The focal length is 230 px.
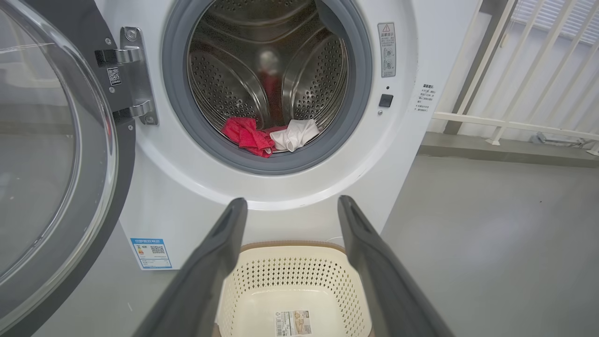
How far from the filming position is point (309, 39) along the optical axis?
0.616 m

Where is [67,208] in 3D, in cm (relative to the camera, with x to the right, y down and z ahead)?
(-25.9, 5.2, 24.7)

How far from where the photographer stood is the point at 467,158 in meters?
1.306

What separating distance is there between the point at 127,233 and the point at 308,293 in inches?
17.44

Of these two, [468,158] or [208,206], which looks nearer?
[208,206]

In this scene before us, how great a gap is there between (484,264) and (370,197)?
1.702 feet

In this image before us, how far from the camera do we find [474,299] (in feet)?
1.937

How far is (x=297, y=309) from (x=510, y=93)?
62.70 inches

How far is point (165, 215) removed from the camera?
47.8 centimetres

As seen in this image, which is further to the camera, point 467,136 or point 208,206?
point 467,136

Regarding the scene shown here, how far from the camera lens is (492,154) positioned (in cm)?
129.6

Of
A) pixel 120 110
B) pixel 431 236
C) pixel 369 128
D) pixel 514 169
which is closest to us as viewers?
pixel 120 110

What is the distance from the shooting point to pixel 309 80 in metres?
0.689

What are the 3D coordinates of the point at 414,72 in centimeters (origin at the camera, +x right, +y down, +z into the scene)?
(19.2, -14.8, 37.2)

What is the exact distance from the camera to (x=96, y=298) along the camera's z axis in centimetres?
51.2

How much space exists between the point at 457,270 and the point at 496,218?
15.40 inches

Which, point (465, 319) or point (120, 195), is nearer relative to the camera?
point (120, 195)

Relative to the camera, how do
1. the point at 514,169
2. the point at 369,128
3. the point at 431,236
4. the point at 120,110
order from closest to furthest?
the point at 120,110 → the point at 369,128 → the point at 431,236 → the point at 514,169

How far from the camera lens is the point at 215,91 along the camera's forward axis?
633mm

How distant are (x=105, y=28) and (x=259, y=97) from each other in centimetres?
46.3

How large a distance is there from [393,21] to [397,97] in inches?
4.82

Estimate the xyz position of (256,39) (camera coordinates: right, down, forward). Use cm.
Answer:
(-11.1, -33.6, 61.8)

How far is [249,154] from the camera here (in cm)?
48.7
